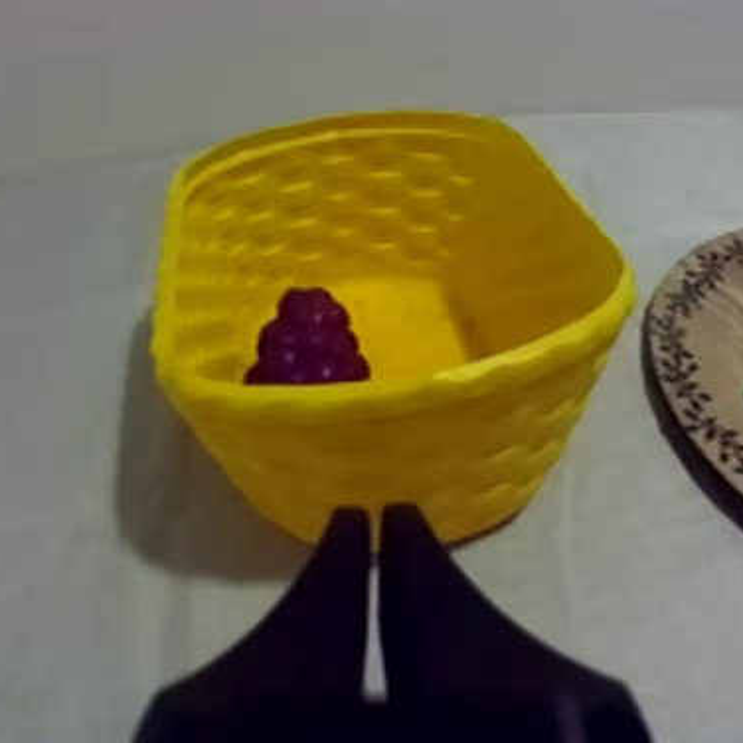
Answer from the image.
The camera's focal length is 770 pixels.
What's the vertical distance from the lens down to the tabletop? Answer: around 283 millimeters
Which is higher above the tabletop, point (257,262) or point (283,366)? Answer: point (283,366)
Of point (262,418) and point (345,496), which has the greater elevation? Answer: point (262,418)
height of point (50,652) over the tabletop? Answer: around 0 millimeters
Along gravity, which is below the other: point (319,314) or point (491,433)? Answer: point (319,314)
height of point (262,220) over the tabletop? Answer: around 60 millimeters
